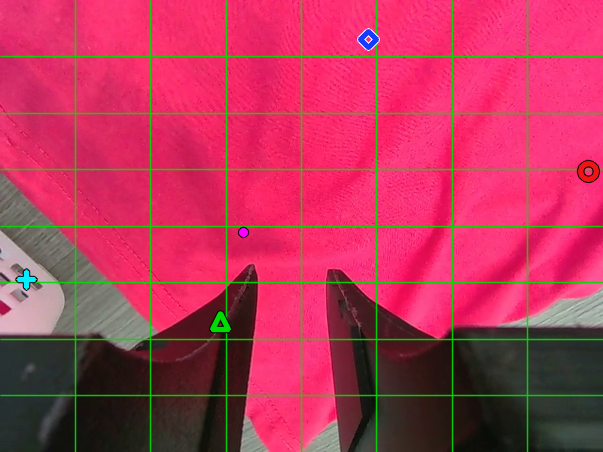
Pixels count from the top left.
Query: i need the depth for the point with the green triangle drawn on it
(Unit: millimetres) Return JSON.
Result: {"value_mm": 89}
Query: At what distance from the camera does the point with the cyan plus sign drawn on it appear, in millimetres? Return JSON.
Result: {"value_mm": 185}
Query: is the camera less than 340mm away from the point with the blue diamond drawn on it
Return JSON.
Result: {"value": true}
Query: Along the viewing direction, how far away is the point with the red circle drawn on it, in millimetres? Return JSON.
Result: {"value_mm": 180}
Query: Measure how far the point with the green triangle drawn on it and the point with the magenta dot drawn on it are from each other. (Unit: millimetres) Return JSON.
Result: {"value_mm": 109}
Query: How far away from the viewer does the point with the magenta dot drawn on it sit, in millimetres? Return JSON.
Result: {"value_mm": 196}
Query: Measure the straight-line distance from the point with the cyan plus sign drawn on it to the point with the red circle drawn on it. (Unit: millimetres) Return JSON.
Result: {"value_mm": 286}
